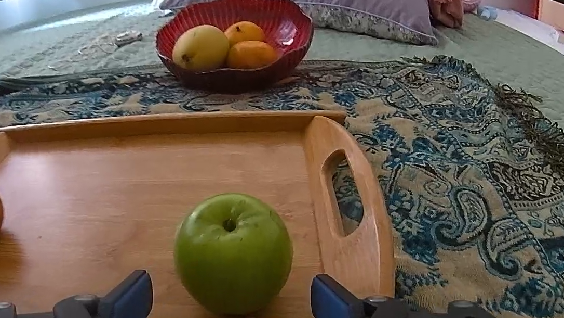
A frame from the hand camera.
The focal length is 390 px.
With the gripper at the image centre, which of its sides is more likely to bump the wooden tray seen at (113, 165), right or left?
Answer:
left
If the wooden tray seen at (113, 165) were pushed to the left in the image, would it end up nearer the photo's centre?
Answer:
no
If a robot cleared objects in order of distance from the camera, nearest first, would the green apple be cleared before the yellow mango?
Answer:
yes
